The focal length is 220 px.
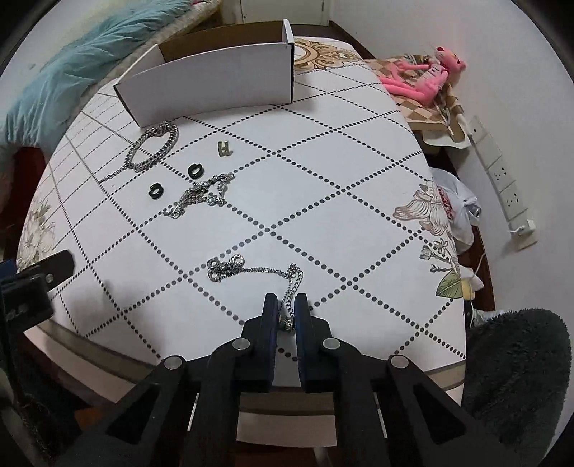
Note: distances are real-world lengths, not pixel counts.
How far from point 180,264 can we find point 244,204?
2.33 inches

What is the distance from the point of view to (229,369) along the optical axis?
6.5cm

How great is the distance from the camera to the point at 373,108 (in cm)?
18.9

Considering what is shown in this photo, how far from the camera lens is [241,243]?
5.50 inches

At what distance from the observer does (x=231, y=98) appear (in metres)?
0.18

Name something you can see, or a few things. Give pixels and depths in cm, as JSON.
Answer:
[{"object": "white cardboard box", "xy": [215, 90], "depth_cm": 16.4}, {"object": "tablecloth", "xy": [359, 216], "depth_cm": 14.5}, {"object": "small gold charm", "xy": [224, 148], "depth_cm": 16.5}, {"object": "crumpled white bag", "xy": [452, 212], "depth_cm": 43.8}]

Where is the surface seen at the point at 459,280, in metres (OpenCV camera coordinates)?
(0.131, 0.027, 0.127)

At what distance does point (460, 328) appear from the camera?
11.5 centimetres

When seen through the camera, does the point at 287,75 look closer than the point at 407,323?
No

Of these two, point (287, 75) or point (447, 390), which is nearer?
point (447, 390)

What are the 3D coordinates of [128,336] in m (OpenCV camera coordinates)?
(-0.111, 0.065, 0.118)

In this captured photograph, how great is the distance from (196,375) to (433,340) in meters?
0.14

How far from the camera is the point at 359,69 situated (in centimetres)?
22.3

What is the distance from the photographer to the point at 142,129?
18.8 cm

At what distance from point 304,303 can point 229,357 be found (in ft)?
0.17

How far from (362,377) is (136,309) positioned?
0.475ft

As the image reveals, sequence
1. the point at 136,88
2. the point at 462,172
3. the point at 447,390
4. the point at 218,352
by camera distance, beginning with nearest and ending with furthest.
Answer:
the point at 218,352 < the point at 447,390 < the point at 136,88 < the point at 462,172

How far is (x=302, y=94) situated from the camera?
0.20 metres
